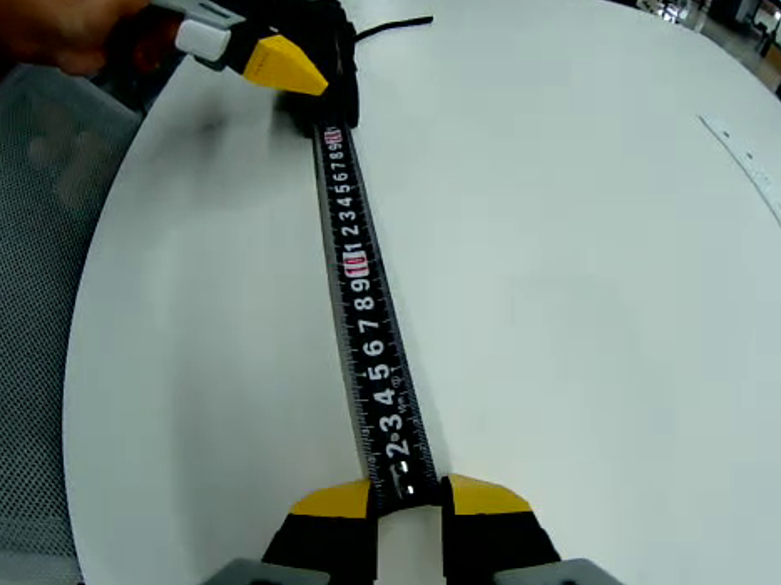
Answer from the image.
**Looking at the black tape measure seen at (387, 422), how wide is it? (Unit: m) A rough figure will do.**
0.02 m

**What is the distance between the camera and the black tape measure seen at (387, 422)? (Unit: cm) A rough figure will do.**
12 cm

